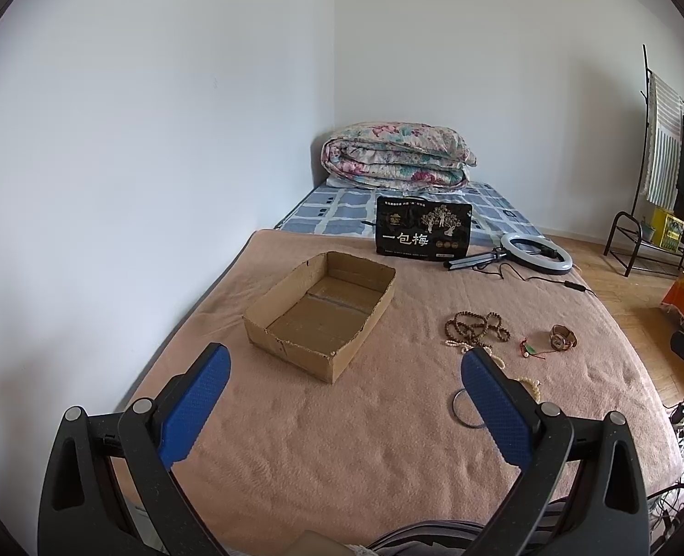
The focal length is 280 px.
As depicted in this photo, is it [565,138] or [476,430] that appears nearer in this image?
[476,430]

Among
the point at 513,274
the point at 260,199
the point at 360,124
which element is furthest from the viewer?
the point at 360,124

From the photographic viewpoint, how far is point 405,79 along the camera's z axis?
1.38 meters

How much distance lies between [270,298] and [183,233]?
21.9 cm

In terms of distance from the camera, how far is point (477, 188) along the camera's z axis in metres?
1.46

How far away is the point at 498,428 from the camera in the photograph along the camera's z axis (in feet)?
0.25

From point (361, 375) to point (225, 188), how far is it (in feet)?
1.67

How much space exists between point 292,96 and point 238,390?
1000 millimetres

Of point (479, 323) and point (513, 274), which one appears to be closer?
point (479, 323)

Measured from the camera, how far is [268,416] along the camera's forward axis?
340mm

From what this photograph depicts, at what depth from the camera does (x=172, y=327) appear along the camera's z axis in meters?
0.47

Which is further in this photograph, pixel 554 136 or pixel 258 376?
pixel 554 136

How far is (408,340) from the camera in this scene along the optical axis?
18.21 inches

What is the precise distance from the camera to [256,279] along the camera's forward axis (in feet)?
2.02

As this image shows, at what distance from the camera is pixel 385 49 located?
4.227ft

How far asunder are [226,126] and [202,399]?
0.65 metres

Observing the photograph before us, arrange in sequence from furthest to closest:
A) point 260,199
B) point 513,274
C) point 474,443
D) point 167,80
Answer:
point 260,199 > point 513,274 > point 167,80 > point 474,443

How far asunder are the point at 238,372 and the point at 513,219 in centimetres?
117.0

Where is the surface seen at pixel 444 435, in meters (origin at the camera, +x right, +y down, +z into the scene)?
(0.131, 0.204, 0.307)

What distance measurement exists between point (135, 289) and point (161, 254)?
86 mm

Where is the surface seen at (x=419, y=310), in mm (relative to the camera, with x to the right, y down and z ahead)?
(149, 62, 529)

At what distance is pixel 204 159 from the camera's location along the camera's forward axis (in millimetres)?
507

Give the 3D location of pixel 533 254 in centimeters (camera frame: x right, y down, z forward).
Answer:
(59.1, -6.8, 72.8)
